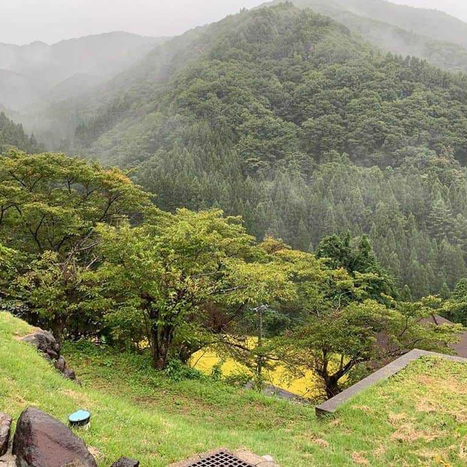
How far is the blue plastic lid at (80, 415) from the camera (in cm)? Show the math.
Edge pixels: (68, 417), (90, 414)
True size: about 25.6 cm
Size in the image = sqrt((90 - 68)^2 + (417 - 414)^2) = 22 px
Focal length: about 440 px
Distance from the camera = focal length * true size / size in the image = 440 * 25.6 / 22 = 512.0 cm
